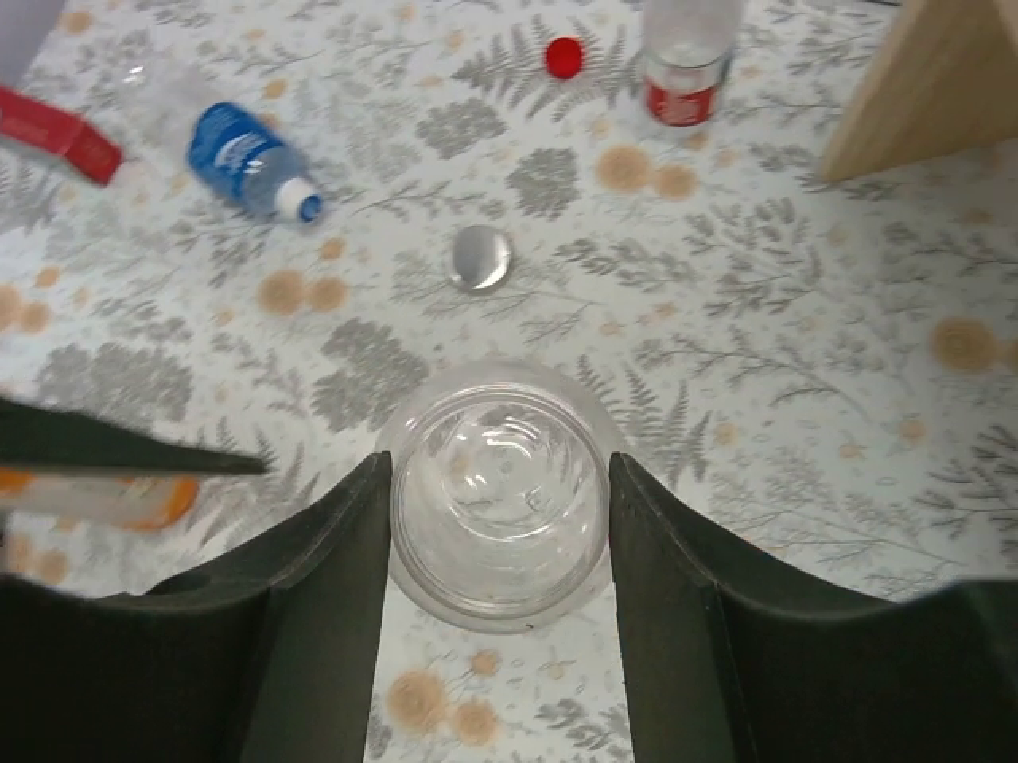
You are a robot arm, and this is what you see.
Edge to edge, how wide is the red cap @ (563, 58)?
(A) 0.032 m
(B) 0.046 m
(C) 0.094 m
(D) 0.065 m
A
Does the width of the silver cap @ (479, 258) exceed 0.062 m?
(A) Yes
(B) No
B
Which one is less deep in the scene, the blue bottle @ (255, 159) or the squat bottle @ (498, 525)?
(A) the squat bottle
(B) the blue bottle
A
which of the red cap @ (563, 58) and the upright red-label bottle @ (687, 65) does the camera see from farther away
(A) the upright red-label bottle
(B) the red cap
B
